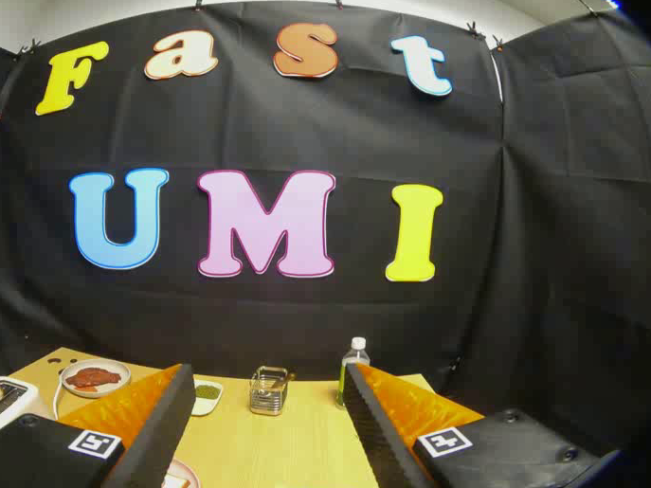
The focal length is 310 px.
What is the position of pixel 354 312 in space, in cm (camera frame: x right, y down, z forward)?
(8.7, 22.1, 86.2)

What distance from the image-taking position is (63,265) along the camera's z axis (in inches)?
29.58

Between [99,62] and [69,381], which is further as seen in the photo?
[99,62]

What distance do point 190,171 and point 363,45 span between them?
0.727m

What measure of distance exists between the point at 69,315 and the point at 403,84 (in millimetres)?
1412

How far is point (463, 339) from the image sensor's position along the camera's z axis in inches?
36.93

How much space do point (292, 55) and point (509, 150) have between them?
79.1cm

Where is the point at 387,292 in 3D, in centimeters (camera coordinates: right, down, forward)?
(17.9, 15.7, 87.2)

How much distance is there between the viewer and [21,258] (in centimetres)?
72.2

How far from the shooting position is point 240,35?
2.514ft

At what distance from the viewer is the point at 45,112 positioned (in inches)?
27.47

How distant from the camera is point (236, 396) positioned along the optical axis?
68.3cm

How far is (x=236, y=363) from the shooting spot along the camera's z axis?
832 mm

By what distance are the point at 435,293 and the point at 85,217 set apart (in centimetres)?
111.3

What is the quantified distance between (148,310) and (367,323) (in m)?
0.648

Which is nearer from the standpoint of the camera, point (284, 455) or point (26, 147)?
point (284, 455)

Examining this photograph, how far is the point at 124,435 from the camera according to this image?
67mm

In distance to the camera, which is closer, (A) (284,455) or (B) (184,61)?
(A) (284,455)

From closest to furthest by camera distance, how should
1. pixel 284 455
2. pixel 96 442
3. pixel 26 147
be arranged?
pixel 96 442 < pixel 284 455 < pixel 26 147

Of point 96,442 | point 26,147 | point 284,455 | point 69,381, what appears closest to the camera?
point 96,442

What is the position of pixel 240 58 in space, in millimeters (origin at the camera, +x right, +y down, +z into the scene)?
(-236, -660, 770)

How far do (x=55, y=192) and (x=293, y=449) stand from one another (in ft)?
3.606

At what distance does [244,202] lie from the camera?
79.4 cm
